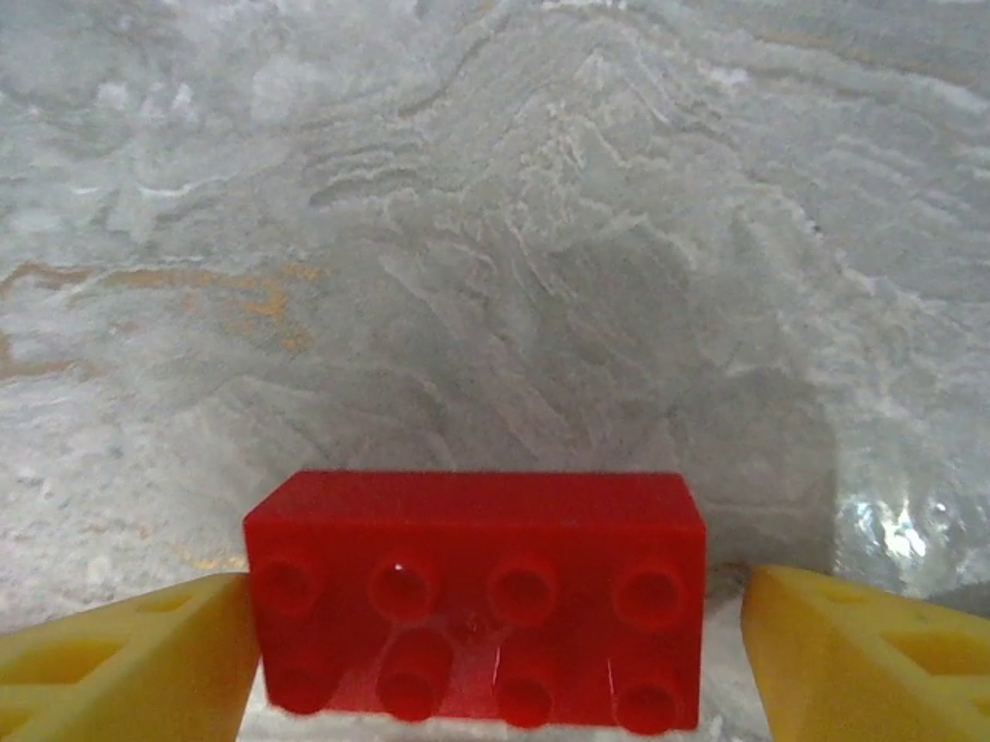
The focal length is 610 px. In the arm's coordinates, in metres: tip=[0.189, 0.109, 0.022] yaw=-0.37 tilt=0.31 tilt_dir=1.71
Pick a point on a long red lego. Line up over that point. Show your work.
Long red lego: pixel (531, 602)
Going straight down, the gripper lands at: (503, 600)
Gap right in the picture ≈ 0.005 m
Gap up in the picture ≈ 0.006 m
Picture right, in the arm's axes = (cos(yaw), sin(yaw)) = (cos(-0.37), sin(-0.37)) = (0.932, -0.362)
Picture up, in the arm's axes = (-sin(yaw), cos(yaw)) = (0.362, 0.932)
Move = gap right × picture right + gap up × picture up = 0.005 × (0.932, -0.362) + 0.006 × (0.362, 0.932) = (0.007, 0.004) m
Goal = tip + move = (0.189, 0.109) + (0.007, 0.004) = (0.196, 0.113) m
Distance to move = √(0.007² + 0.004²) = 0.008 m
Lined up before the move (within 0.02 m)? 0.008 < 0.02, so yes
